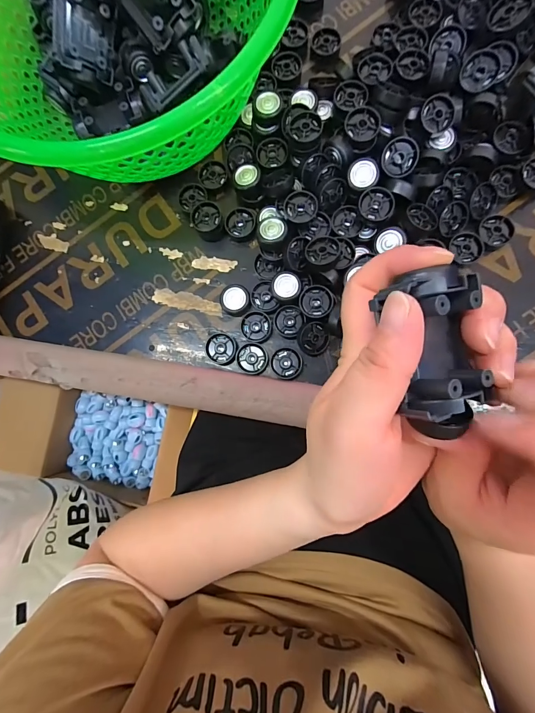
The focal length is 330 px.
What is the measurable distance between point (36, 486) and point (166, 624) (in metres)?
0.467

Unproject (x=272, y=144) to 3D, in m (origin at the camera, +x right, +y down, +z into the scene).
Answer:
(0.003, -0.166, 0.269)

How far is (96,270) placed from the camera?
11.10 inches

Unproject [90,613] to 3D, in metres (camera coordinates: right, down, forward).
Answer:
(-0.113, 0.164, 0.203)

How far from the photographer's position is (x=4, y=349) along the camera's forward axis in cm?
26.5

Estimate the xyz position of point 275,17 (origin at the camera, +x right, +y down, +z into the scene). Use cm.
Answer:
(0.4, -18.9, 19.3)

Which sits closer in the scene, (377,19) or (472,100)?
(472,100)

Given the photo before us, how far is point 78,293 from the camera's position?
28.1 cm

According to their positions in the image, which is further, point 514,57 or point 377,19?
point 377,19

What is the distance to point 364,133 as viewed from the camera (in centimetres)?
24.6

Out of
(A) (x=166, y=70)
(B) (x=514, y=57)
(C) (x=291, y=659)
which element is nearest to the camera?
(C) (x=291, y=659)

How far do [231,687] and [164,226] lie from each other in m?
0.321

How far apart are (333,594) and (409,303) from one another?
26.9 cm

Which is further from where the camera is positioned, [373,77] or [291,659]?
[373,77]

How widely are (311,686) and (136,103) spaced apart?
1.350ft

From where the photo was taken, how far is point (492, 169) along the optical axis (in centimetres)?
25.8

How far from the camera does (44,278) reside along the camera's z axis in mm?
283

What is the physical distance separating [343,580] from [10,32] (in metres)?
0.527

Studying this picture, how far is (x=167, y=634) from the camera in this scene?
0.214m

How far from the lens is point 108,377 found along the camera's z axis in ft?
0.854

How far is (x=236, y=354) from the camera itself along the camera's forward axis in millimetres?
262

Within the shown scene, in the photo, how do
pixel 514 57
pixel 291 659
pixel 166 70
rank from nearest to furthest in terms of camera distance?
1. pixel 291 659
2. pixel 514 57
3. pixel 166 70

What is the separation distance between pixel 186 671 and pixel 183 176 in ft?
1.141
